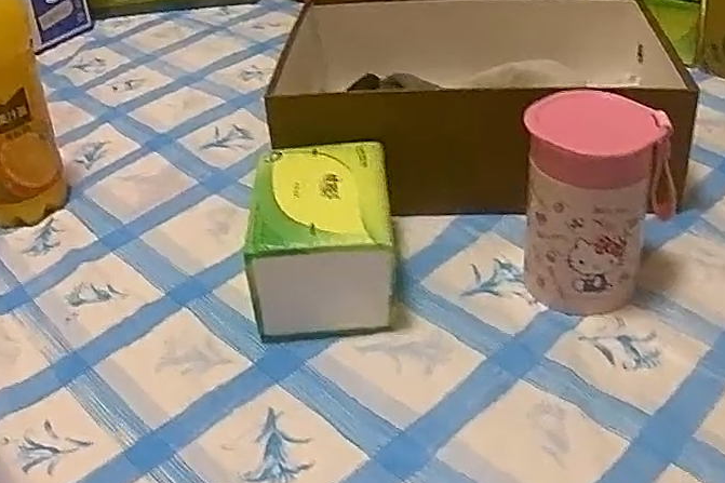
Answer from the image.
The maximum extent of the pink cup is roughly 6.3 inches.
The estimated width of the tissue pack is 3.9 inches.
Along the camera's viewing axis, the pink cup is 20.8 inches out.
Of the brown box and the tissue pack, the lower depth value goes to the tissue pack.
